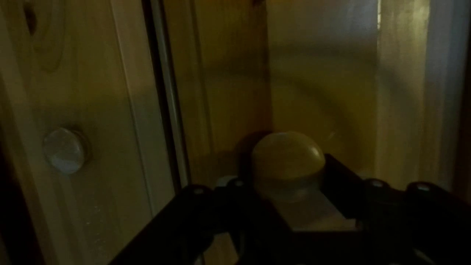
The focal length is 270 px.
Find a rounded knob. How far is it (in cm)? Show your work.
Location: (64, 142)
Edge pixels: (49, 133), (82, 166)
Size in the image = √((82 - 49)² + (166 - 133)²) = 47 px
True size ≈ 4.2 cm
Distance = focal length × true size / size in the image = 270 × 4.2 / 47 = 24.1 cm
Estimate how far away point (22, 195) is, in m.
0.303
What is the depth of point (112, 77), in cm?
23.3
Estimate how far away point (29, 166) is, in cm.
28.5
